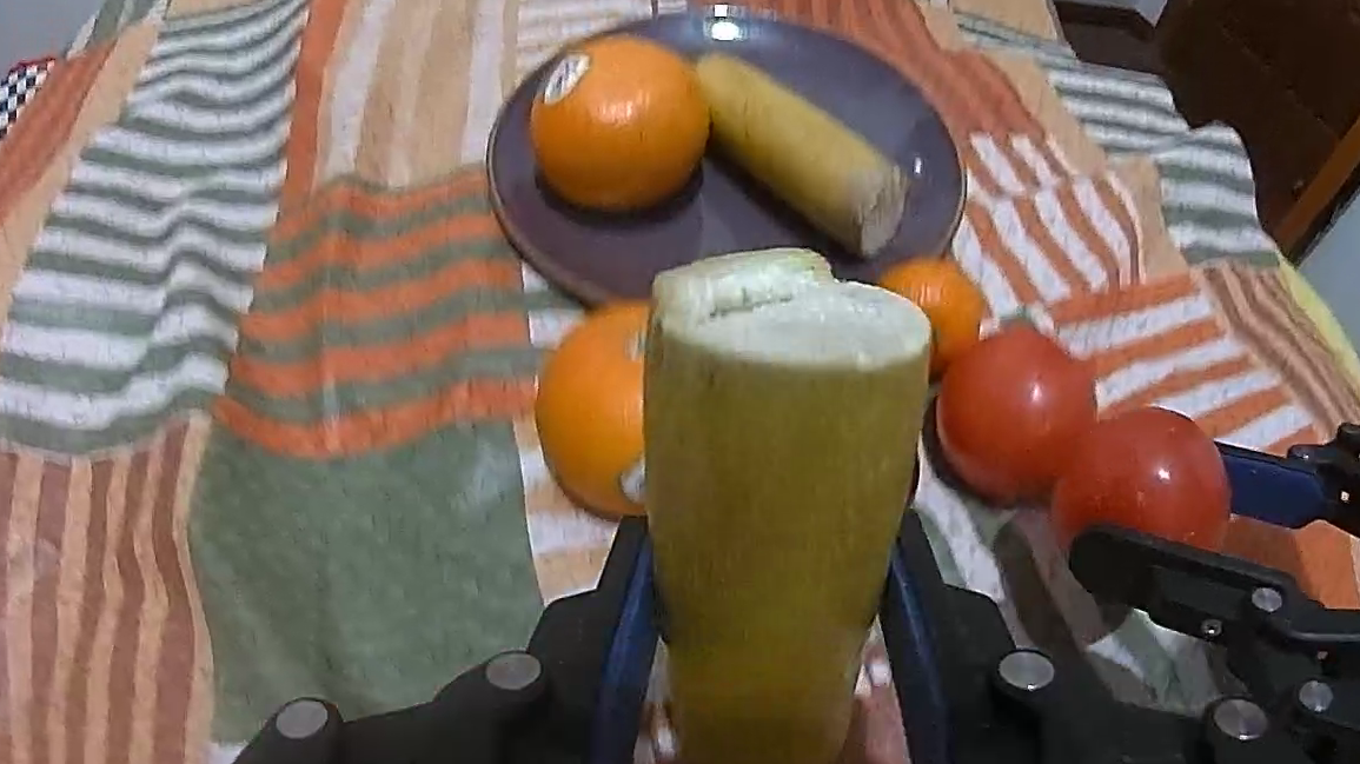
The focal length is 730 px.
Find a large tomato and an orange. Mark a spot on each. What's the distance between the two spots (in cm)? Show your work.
Large tomato: at (1016, 400), depth ≈ 19.5 cm
Orange: at (617, 119), depth ≈ 23.8 cm
Offset in the image plane ≈ 15.4 cm
Depth offset = 23.8 − 19.5 = 4.3 cm
Total distance = √(offset in the image plane² + depth offset²) = √(15.4² + 4.3²) = 16.0 cm
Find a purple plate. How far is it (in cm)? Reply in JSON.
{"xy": [604, 257], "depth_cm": 25.2}
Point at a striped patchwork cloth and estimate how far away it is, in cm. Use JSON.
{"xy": [192, 437], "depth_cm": 16.7}
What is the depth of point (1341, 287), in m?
1.031
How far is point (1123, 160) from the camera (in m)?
0.332
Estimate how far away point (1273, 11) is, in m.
1.492
